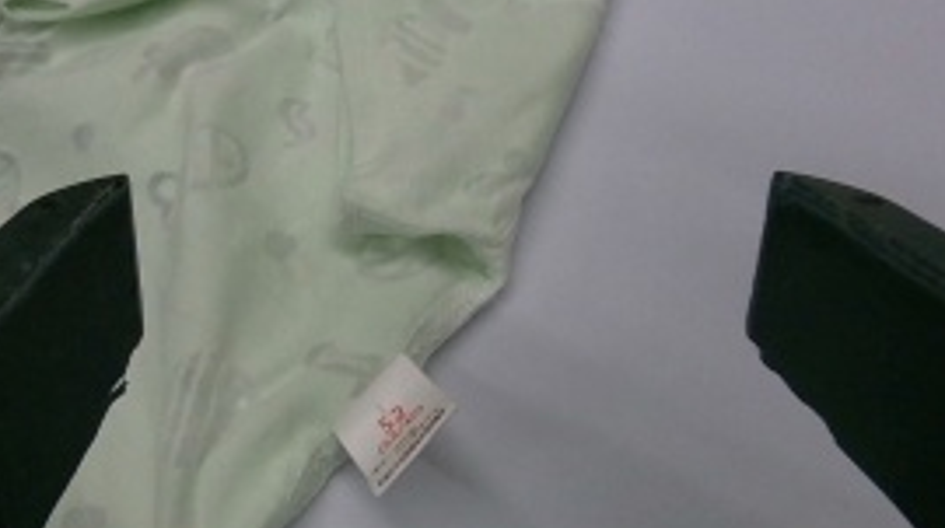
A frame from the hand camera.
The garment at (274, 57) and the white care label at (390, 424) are 12.5 cm apart.
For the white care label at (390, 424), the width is 2.1 cm.
